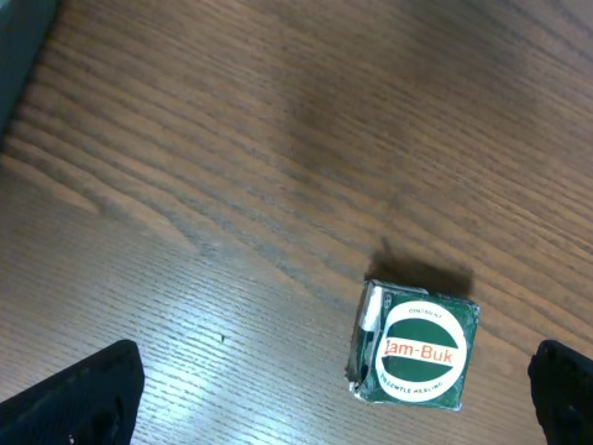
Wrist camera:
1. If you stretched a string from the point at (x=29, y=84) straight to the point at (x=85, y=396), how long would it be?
220 mm
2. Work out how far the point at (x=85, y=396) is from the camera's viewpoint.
80 mm
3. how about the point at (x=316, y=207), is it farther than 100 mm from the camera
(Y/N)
Y
